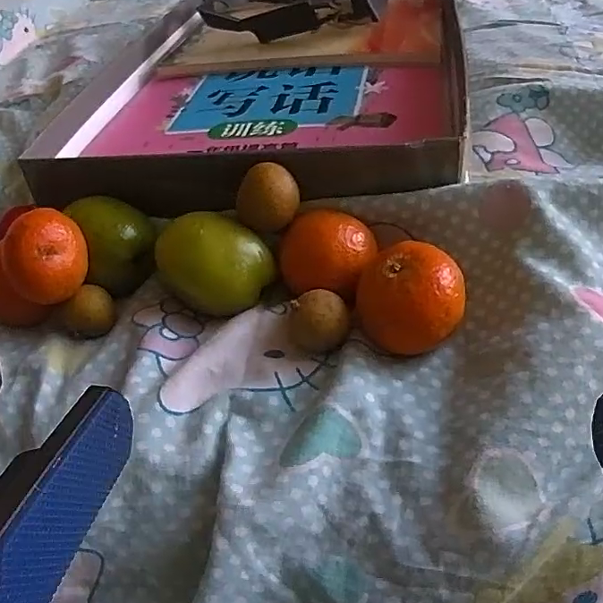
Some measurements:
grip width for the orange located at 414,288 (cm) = 4.0
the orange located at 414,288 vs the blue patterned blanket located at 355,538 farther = orange
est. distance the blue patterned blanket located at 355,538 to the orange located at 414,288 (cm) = 8.5
